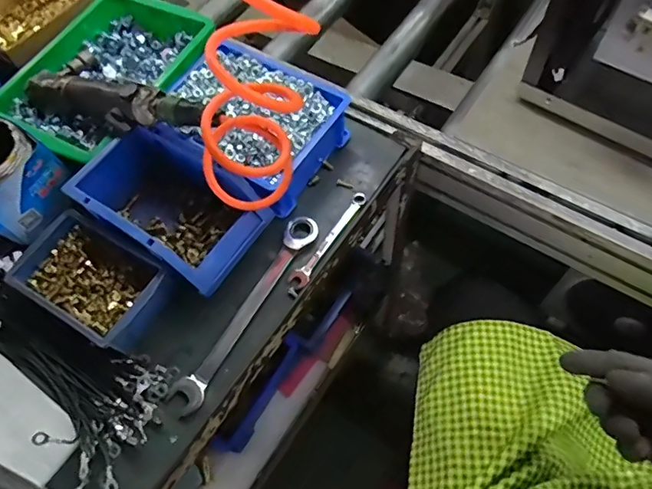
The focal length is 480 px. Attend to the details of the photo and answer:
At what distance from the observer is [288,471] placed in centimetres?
111.5

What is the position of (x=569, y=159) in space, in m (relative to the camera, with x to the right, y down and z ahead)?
(0.284, -0.100, 0.562)

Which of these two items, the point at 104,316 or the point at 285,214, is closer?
the point at 104,316

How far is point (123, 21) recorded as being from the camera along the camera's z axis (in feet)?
2.151

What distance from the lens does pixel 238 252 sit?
49.6 centimetres

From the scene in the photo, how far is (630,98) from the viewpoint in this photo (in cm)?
62.5

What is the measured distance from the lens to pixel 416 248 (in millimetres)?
1337

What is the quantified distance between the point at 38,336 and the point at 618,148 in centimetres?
66.4

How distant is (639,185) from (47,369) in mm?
652

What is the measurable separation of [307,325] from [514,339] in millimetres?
387

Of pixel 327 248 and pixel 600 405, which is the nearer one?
pixel 600 405

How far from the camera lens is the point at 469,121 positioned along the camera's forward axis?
59.7 centimetres

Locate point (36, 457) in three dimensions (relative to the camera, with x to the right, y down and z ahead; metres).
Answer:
(-0.260, 0.191, 0.433)

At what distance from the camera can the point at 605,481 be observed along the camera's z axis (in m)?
0.468

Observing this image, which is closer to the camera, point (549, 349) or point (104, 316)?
point (104, 316)

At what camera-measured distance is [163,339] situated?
482 mm

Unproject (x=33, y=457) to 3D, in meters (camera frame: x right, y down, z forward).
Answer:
(-0.264, 0.192, 0.434)

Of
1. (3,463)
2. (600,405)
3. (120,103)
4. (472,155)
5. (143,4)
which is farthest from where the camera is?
(143,4)

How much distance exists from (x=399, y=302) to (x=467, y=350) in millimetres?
552

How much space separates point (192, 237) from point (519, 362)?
1.317ft

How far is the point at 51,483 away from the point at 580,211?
23.06 inches

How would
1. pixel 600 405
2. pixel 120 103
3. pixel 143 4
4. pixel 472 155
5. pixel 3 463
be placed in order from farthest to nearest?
pixel 143 4 → pixel 472 155 → pixel 120 103 → pixel 3 463 → pixel 600 405

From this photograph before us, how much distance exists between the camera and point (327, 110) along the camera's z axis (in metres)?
0.534
